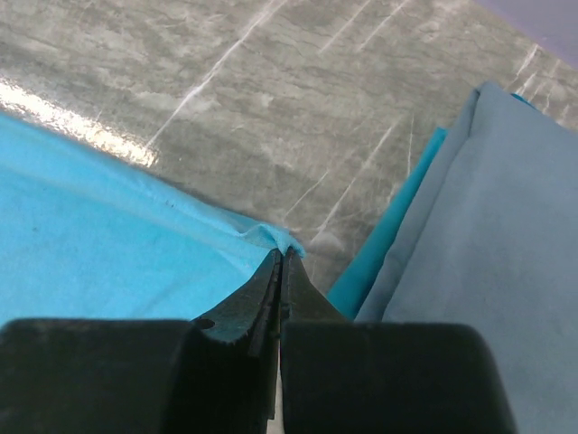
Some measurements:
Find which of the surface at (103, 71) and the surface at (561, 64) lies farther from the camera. surface at (561, 64)
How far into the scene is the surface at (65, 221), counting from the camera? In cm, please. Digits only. 20.7
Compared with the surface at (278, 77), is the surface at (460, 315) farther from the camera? No
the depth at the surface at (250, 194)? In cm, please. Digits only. 22.7
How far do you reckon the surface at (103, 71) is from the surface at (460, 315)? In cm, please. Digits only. 24.2
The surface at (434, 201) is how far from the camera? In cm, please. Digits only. 19.8
